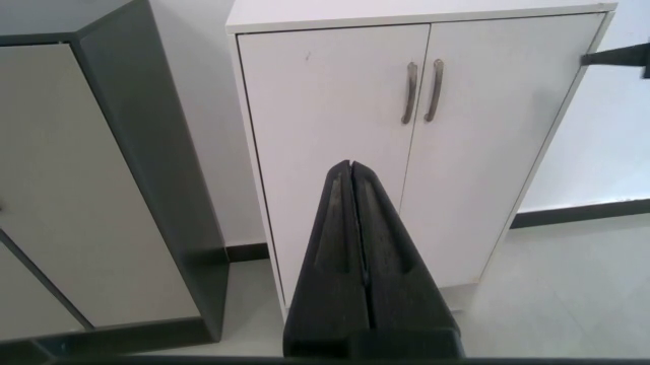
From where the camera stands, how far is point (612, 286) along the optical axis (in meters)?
0.93

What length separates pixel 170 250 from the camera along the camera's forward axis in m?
0.60

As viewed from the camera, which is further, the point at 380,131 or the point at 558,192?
the point at 558,192

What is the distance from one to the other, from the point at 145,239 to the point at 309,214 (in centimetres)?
29.0

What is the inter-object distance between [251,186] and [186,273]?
28.1 centimetres

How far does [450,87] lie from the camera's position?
0.46 m

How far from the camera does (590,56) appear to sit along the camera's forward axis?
1.471ft

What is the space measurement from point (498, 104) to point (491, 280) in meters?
0.64

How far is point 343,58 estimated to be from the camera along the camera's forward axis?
1.376 ft

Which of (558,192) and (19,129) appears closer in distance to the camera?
(19,129)

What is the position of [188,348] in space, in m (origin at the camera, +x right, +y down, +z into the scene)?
(-0.338, 0.400, 0.814)

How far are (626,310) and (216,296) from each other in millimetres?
1099

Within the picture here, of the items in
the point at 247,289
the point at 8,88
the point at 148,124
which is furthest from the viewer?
the point at 247,289

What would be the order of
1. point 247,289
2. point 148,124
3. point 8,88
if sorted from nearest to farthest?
point 8,88, point 148,124, point 247,289

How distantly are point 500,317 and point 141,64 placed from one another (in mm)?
998

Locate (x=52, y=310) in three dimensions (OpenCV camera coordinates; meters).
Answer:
(-0.549, 0.248, 0.657)

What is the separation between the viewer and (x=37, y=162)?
17.90 inches

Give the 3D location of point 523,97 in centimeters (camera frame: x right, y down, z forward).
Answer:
(29.8, -13.5, 48.7)

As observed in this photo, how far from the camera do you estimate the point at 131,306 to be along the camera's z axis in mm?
686

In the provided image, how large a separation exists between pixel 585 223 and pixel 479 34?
1.00 metres

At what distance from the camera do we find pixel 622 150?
946mm

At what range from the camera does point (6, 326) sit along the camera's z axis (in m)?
0.67

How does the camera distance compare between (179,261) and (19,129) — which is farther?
(179,261)
